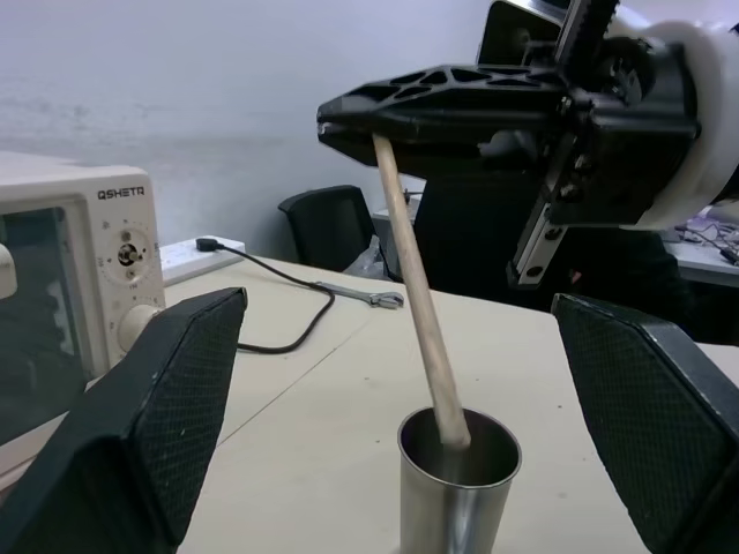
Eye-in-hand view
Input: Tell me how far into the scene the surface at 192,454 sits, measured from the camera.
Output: Approximately 7.2 cm
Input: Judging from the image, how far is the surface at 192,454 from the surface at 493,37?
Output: Approximately 19.0 cm
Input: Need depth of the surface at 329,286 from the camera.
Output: Approximately 70.7 cm
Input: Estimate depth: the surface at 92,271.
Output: Approximately 32.6 cm
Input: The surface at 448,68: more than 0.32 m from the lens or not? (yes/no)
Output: No
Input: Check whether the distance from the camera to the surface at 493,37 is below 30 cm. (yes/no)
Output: Yes
